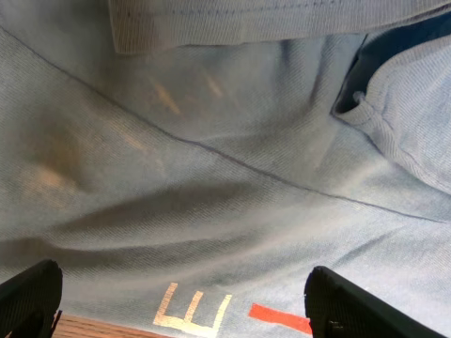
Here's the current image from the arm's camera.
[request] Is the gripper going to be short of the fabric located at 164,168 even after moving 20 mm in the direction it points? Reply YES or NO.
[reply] YES
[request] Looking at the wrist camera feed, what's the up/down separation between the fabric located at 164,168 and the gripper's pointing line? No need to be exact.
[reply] 21 mm up
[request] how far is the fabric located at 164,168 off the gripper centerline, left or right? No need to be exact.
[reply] 7 mm left
